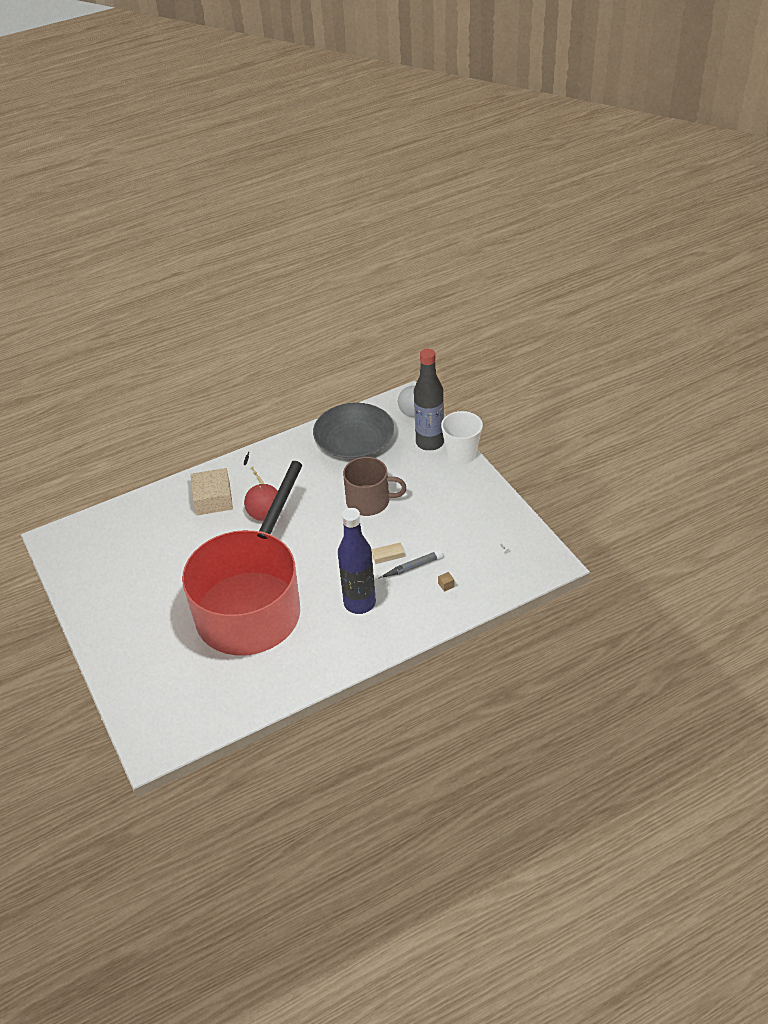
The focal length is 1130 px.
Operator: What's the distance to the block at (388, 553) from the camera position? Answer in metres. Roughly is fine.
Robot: 2.1
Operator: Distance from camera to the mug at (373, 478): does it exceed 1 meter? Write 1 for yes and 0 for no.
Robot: 1
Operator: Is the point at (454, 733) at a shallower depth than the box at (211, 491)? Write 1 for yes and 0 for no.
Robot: 0
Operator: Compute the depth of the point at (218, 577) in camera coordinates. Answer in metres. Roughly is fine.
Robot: 2.1
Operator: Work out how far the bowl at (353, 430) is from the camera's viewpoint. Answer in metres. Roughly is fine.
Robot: 2.4
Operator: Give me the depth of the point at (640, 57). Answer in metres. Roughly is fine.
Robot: 4.7
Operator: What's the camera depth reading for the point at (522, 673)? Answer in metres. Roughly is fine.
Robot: 2.9
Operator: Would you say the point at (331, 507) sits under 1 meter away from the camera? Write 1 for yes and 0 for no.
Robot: 0
